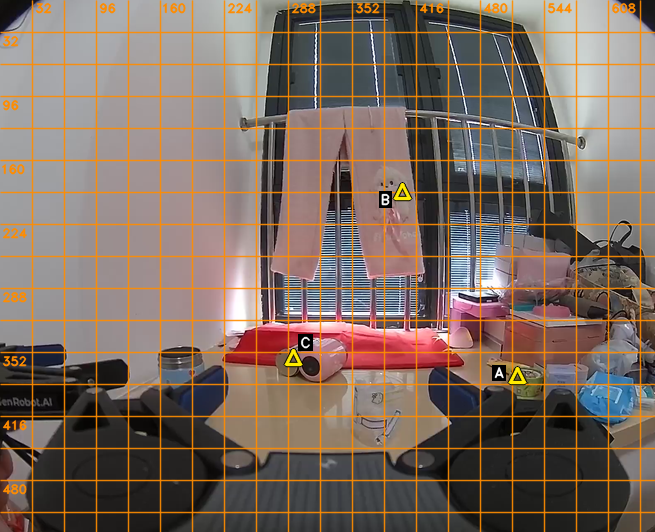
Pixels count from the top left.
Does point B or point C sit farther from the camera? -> point B
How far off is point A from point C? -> 49.1 centimetres
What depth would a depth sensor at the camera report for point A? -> 50.8 centimetres
